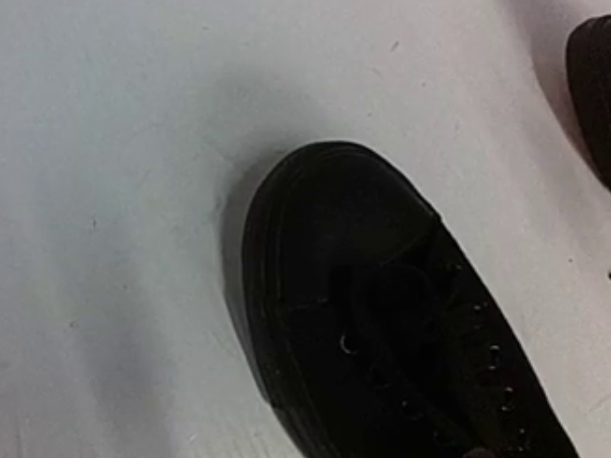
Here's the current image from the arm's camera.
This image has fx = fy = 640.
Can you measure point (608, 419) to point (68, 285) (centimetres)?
approximately 25.9 cm
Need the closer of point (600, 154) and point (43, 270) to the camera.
point (43, 270)
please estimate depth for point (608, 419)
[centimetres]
approximately 28.6 cm
